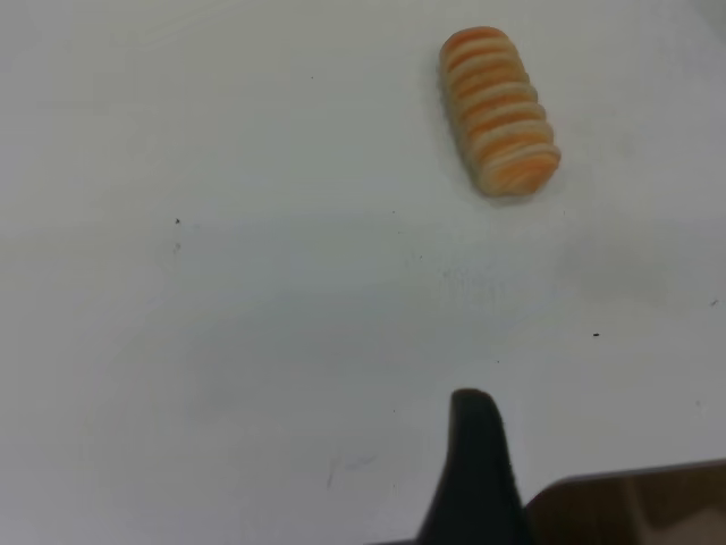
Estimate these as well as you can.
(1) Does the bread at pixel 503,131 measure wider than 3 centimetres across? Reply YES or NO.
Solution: YES.
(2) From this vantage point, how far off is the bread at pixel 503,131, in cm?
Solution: 48.6 centimetres.
